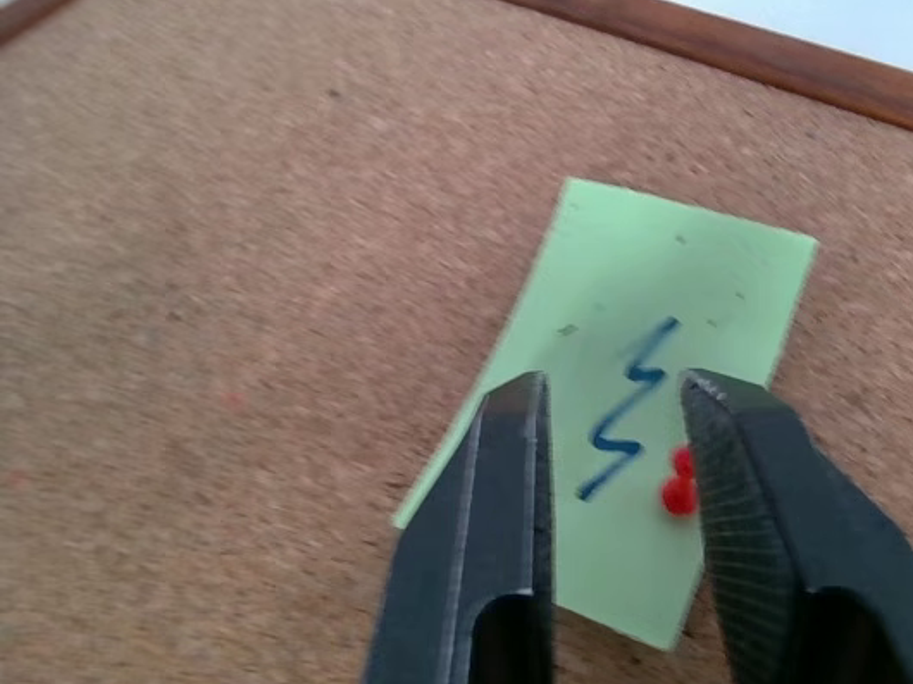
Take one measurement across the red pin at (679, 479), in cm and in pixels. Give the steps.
Actual size ≈ 1.2 cm
Edge pixels: (679, 450), (679, 516)
Size in the image = 516 − 450 = 66 px
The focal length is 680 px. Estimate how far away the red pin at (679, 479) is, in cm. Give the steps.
Depth = focal length × actual size ÷ size in the image = 680 × 1.2 ÷ 66 = 12.4 cm
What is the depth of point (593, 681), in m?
0.106
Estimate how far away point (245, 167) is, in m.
0.176
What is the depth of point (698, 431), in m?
0.095
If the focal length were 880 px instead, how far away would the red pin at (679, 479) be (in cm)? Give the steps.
Depth = focal length × actual size ÷ size in the image = 880 × 1.2 ÷ 66 = 16.0 cm
